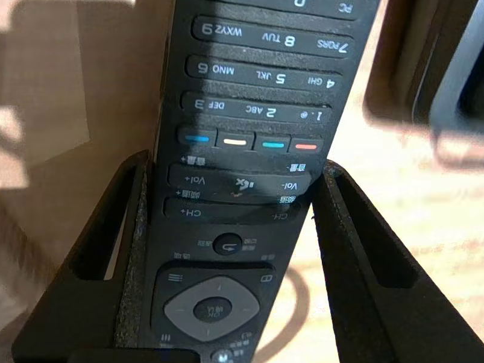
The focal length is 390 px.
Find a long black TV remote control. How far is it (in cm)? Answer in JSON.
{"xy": [273, 14], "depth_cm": 8.7}
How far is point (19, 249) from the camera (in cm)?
16.0
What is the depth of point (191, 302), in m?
0.12
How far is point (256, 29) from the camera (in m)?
0.09
